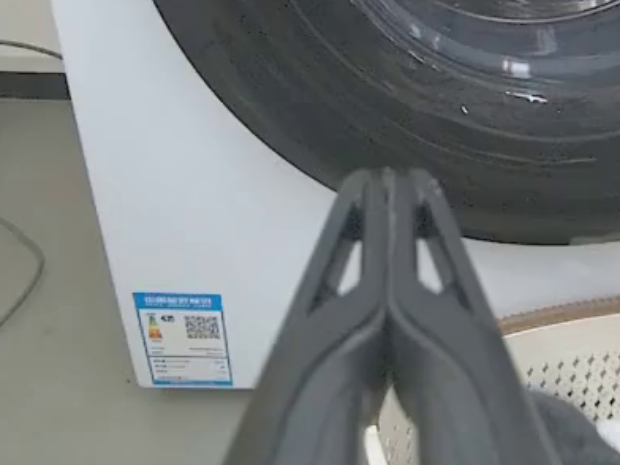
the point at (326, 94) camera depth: 47cm
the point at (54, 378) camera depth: 76cm
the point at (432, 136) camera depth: 48cm
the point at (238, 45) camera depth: 45cm
